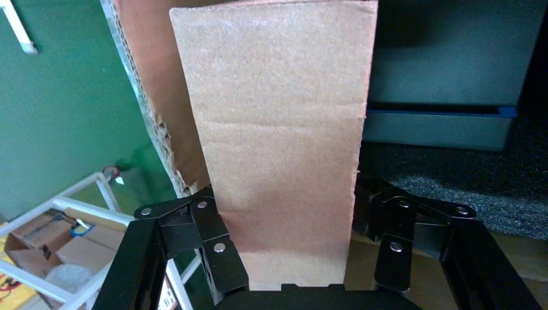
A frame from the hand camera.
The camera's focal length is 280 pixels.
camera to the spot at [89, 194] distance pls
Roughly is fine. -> 76in or so.
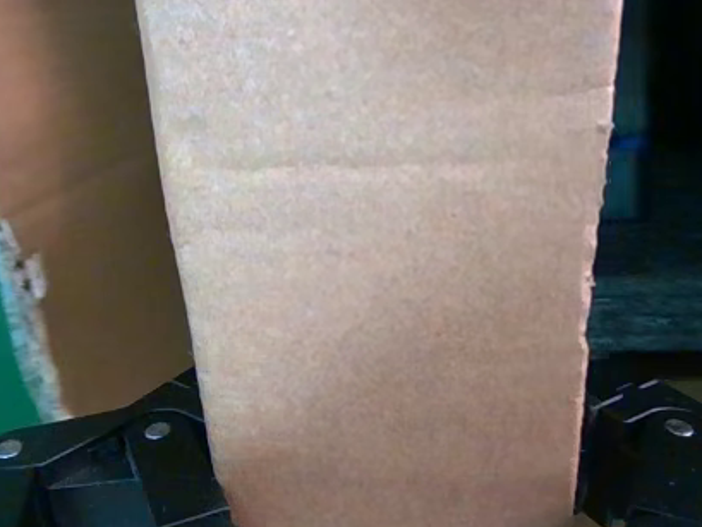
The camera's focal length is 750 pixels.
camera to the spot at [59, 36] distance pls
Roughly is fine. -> 10in or so.
